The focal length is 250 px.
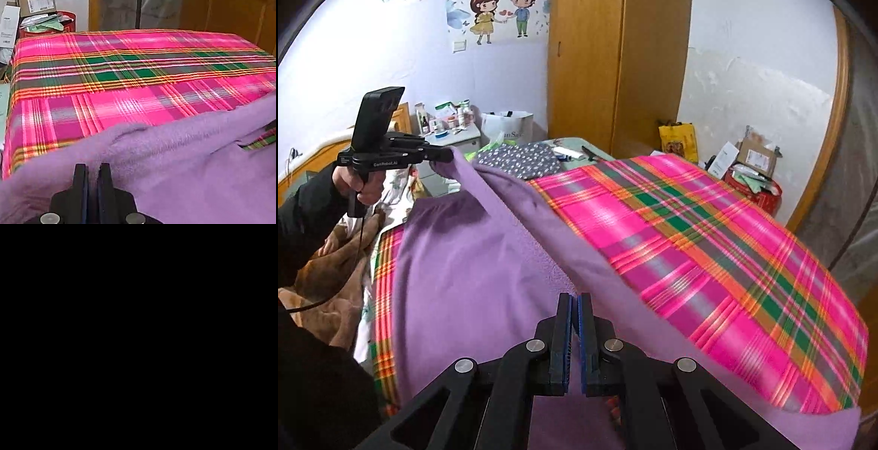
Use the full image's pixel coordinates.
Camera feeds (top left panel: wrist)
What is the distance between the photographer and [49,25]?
1.07 meters

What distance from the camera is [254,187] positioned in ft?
0.86

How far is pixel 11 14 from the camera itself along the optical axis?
105.1cm

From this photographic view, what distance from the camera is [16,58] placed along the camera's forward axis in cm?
47.7

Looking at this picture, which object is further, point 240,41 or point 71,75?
point 240,41

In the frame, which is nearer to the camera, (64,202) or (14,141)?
(64,202)

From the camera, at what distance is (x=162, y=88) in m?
0.43

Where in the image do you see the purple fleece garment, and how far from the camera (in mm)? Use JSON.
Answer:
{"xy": [235, 178], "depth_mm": 268}

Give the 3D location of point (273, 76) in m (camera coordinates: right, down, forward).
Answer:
(0.361, -0.088, 0.568)

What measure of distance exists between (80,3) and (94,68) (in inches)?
41.33

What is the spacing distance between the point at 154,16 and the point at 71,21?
0.89 meters

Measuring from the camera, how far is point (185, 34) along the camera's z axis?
0.74 meters

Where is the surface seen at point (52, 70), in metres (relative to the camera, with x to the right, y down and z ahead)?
(-0.160, -0.079, 0.437)

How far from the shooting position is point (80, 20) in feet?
4.50

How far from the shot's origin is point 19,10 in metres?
1.05

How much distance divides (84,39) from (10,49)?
799 millimetres

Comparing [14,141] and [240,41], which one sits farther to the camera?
[240,41]

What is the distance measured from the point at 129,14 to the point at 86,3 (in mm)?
511
